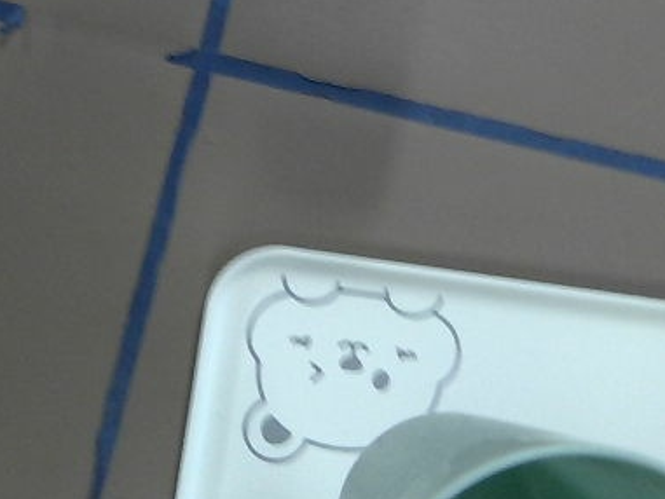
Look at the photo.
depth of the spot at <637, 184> 411 mm
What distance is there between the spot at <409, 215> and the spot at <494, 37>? 97 mm
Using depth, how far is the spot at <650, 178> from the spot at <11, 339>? 321 mm
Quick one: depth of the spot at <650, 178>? 412 mm
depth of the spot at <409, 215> 398 mm
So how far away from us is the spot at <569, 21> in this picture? 401 mm
